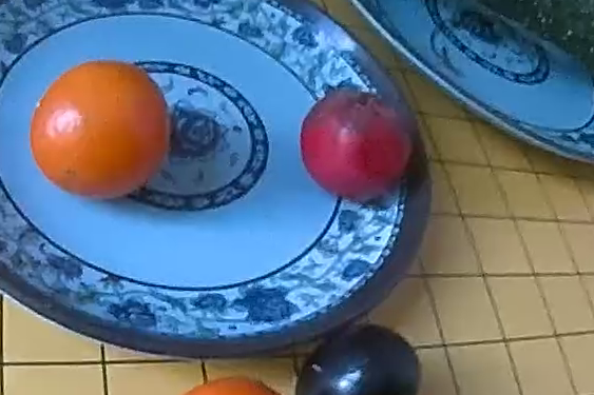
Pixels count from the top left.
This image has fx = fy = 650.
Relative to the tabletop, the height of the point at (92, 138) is 2.8 cm.
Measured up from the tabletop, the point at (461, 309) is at 0.0 cm.
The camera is 13.8 cm above the tabletop.
